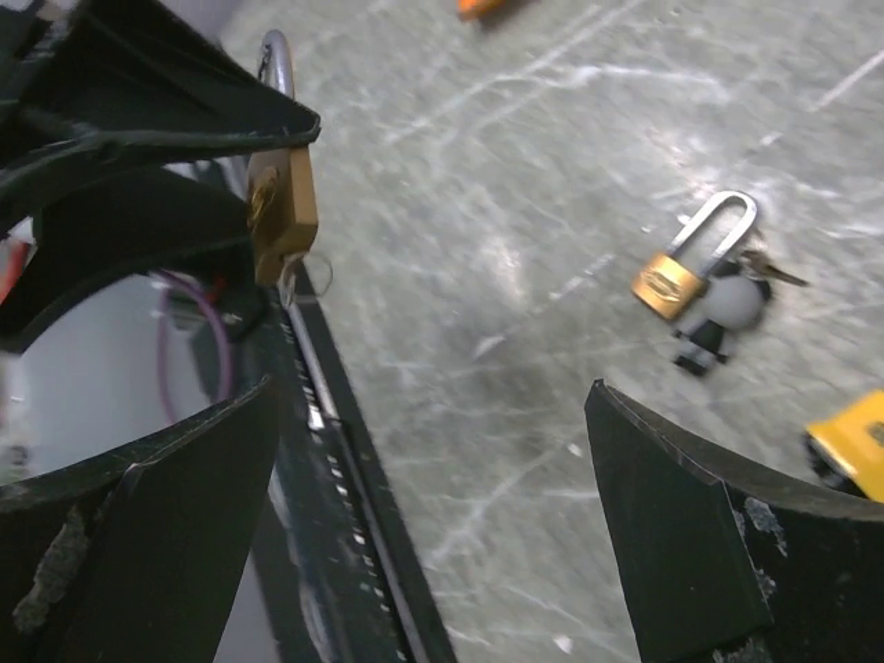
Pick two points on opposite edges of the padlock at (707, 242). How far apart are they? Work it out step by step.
True size ≈ 7.4 cm
Edges: (648, 305), (750, 198)
Size in pixels = √((750 - 648)² + (305 - 198)²) = 148 px
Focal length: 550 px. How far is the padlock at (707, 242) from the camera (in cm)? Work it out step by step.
Depth = focal length · true size / size in pixels = 550 · 7.4 / 148 = 27.5 cm
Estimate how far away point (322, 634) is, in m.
0.391
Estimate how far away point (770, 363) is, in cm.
26.5
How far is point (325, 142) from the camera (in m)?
0.478
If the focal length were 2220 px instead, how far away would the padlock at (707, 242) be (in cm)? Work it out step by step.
Depth = focal length · true size / size in pixels = 2220 · 7.4 / 148 = 111.0 cm
